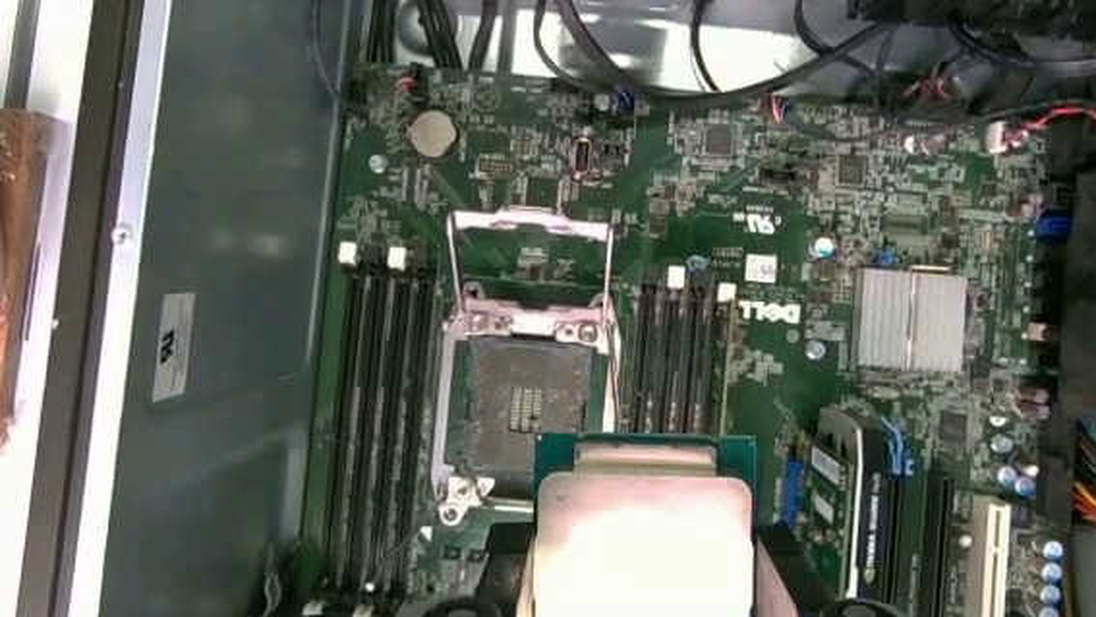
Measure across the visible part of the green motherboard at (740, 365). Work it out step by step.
Real size ≈ 29.8 cm
Endpoints: (324, 339), (1018, 383)
Size in the image = √((1018 - 324)² + (383 - 339)²) = 695 px
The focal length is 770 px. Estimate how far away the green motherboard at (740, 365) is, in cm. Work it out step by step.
Depth = focal length × real size / size in the image = 770 × 29.8 / 695 = 33.0 cm
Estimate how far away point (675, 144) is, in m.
0.33
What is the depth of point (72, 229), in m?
0.18
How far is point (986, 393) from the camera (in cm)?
32.5
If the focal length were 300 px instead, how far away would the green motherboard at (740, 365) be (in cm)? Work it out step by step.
Depth = focal length × real size / size in the image = 300 × 29.8 / 695 = 12.9 cm
